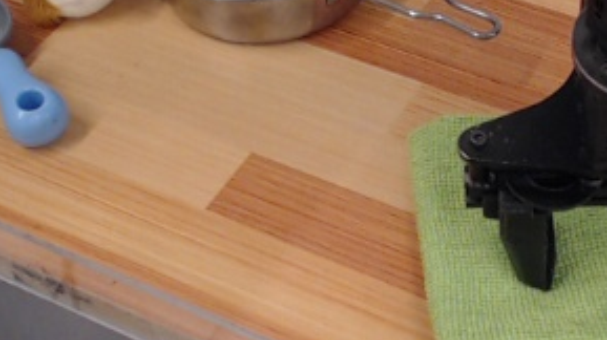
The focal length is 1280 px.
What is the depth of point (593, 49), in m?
0.340
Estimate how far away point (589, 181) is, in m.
0.390
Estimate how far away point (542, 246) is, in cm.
39.6
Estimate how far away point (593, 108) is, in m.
0.353
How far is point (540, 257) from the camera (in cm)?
40.1
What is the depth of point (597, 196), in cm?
39.0
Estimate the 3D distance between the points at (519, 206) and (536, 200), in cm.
0.5
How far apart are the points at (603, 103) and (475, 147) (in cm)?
4.9
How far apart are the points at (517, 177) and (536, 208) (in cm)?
1.1
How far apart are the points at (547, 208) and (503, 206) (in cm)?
1.7
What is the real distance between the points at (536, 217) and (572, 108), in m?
0.035
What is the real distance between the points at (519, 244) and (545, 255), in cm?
1.0
